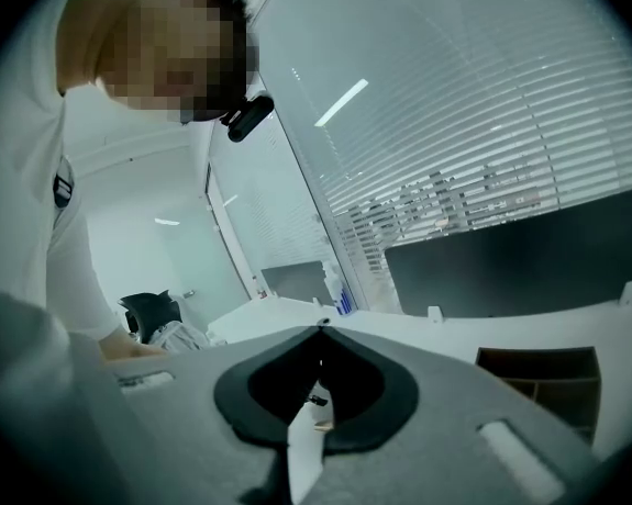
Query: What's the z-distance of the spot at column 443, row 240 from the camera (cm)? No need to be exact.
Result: 33
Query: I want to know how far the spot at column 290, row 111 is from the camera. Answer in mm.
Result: 516
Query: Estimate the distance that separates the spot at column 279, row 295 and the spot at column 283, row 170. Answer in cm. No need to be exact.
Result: 87
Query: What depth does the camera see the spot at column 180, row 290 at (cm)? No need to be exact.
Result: 191
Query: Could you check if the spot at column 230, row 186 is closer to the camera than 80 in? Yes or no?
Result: Yes
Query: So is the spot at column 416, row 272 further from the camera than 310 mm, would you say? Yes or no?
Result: Yes
